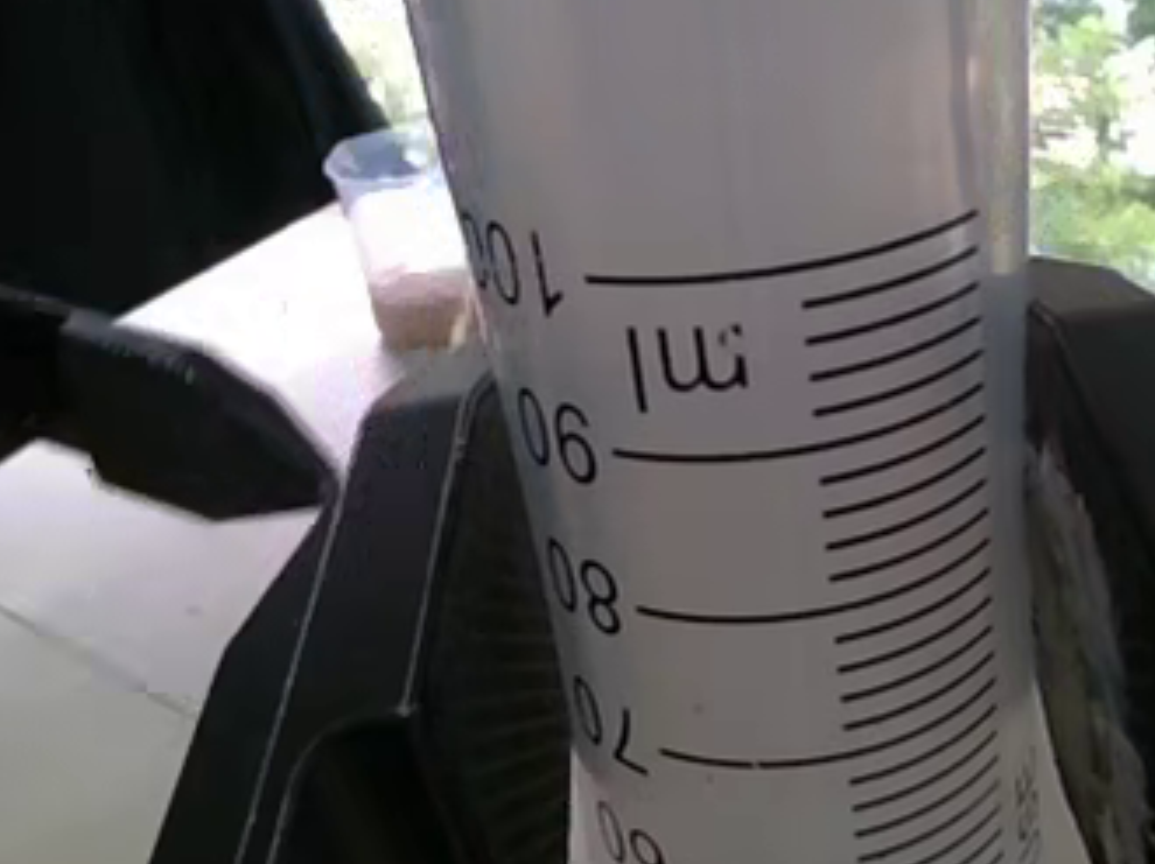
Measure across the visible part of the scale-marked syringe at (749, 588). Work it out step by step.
True size: about 2.8 cm
Endpoints: (551, 594), (1020, 580)
Size in pixels = sqrt((1020 - 551)^2 + (594 - 580)^2) = 469 px
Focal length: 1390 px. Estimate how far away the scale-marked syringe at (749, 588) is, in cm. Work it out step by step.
Distance = focal length * true size / size in pixels = 1390 * 2.8 / 469 = 8.3 cm
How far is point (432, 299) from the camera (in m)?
0.653
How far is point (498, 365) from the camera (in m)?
0.081
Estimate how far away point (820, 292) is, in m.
0.071
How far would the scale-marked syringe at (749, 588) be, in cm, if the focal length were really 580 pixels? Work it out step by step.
Distance = focal length * true size / size in pixels = 580 * 2.8 / 469 = 3.5 cm
